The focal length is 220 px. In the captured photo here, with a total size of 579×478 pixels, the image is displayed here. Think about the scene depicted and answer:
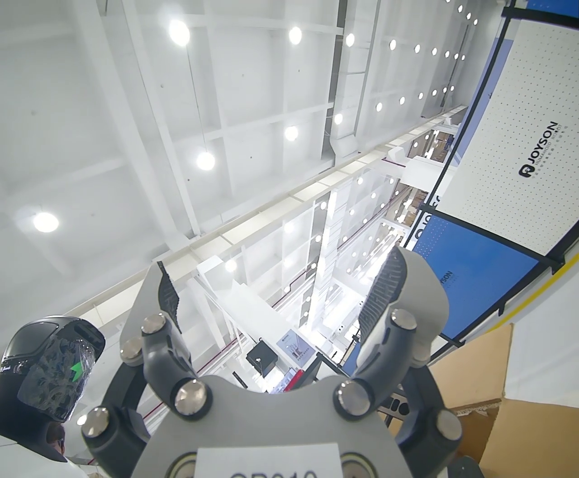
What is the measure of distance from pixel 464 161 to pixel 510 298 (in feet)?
4.530

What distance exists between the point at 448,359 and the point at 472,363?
0.346 feet

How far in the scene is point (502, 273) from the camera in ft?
6.167

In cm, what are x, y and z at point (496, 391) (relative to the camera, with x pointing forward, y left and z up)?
(25.7, -27.5, -18.8)

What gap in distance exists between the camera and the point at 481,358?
1.081 feet

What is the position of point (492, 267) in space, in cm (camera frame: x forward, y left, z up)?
(192.0, -195.1, -22.5)

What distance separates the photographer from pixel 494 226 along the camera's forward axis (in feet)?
5.779

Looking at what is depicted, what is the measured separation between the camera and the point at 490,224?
177.6cm

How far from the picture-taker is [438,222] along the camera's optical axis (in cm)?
207.9

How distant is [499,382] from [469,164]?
2.071 metres

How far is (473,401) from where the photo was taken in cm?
29.4

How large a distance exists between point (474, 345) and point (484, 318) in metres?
2.614

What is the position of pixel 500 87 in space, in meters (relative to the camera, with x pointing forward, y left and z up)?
(1.329, -1.519, 1.092)

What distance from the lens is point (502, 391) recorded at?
248mm

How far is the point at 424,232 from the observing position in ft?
7.276

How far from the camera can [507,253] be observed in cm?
177.8

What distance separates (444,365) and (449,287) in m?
2.373
